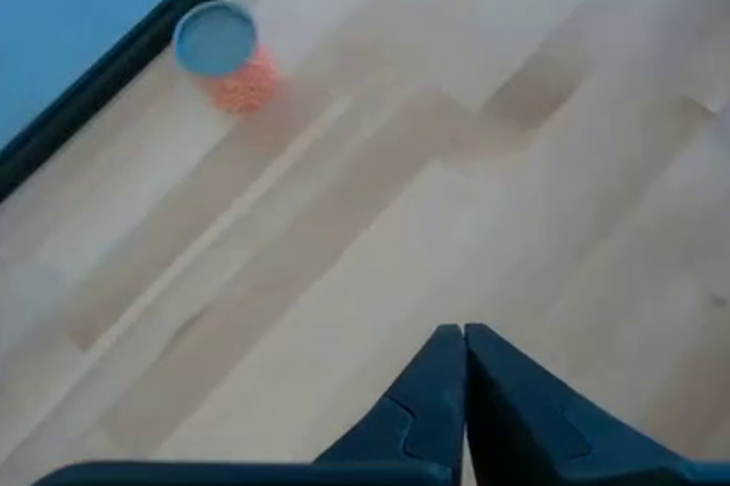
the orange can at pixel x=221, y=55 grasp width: 2.2 inches
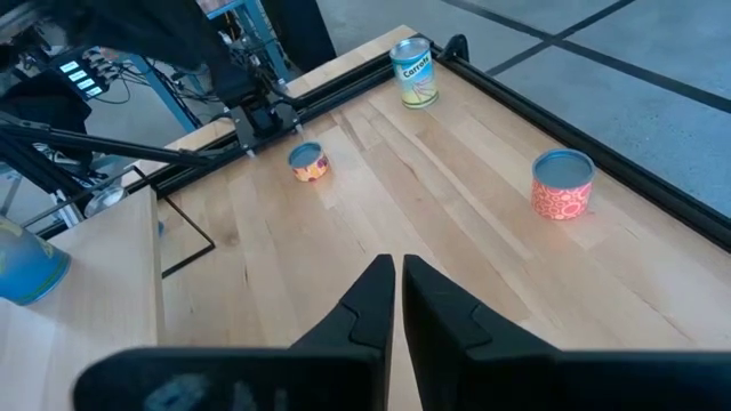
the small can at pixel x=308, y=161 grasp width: 2.2 inches
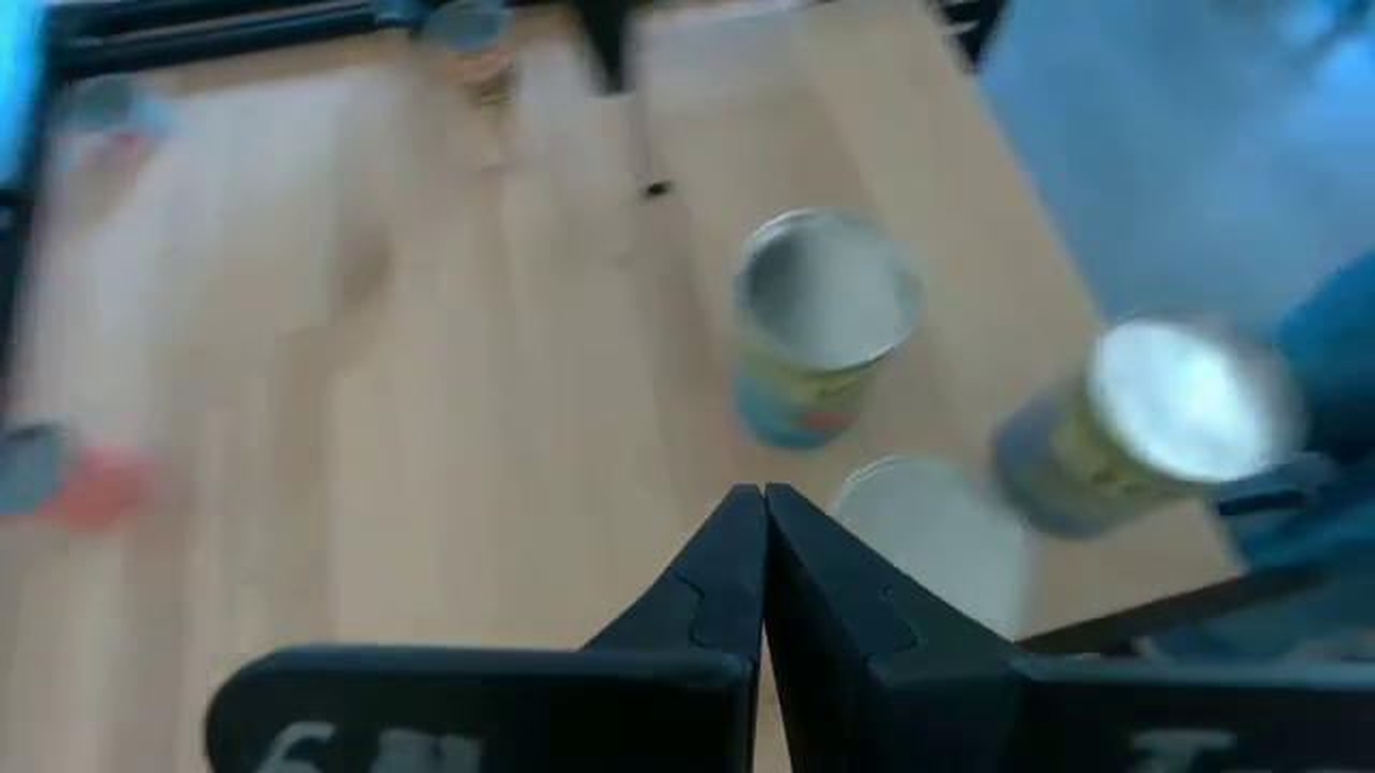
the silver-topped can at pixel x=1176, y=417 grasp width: 2.4 inches
